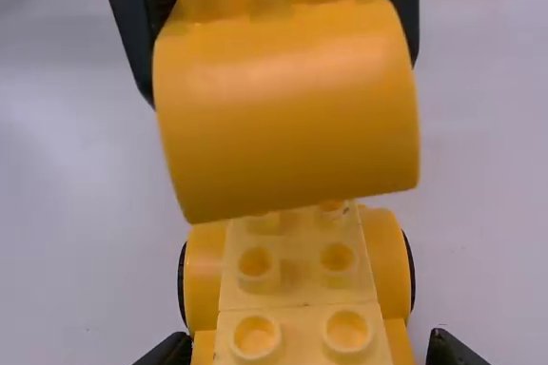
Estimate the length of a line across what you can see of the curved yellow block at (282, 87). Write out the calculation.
True size ≈ 3.3 cm
Edges: (156, 108), (410, 67)
Apparent size = √((410 − 156)² + (108 − 67)²) = 257 px
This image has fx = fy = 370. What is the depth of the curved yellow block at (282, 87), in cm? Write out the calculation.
Distance from the camera = focal length × true size / apparent size = 370 × 3.3 / 257 = 4.8 cm
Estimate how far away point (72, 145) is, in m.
0.18
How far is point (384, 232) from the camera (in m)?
0.10
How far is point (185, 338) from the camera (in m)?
0.08
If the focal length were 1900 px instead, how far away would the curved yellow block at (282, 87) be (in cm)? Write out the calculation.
Distance from the camera = focal length × true size / apparent size = 1900 × 3.3 / 257 = 24.4 cm
